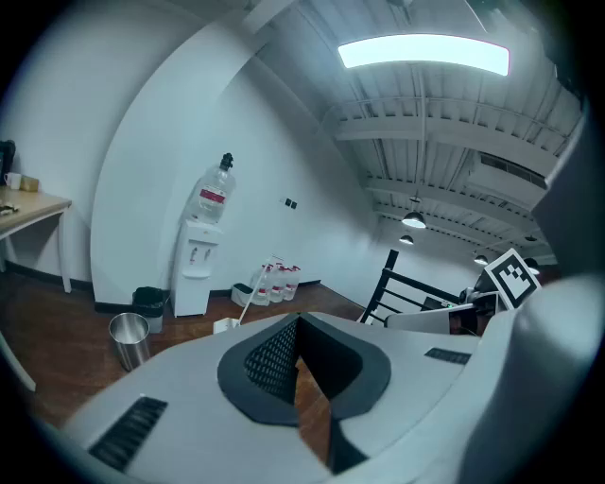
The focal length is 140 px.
Input: How far away from the viewer does the surface at (289, 199) sit? (Unit: cm) No need to be exact. Don't use digits.
Output: One hundred ninety-one centimetres.
Input: which one is more distant the surface at (351, 156) or the surface at (384, 251)
Output: The surface at (384, 251).
Input: Depth estimate for the surface at (312, 220), please. (Unit: cm) No need to be exact. Don't use digits.
Output: Two hundred thirty-nine centimetres.
Input: Length of the straight line joining the surface at (289, 199) and the surface at (254, 276)? (Unit: cm) No need to be exact. Don't use digits.
Output: One hundred thirteen centimetres.
Input: is the surface at (323, 181) closer than 500 centimetres to the camera
Output: Yes.
Input: Where along the depth axis is the surface at (254, 276), counting from the camera? (Unit: cm) No need to be exact. Don't use digits.
Output: One hundred seventy-eight centimetres.
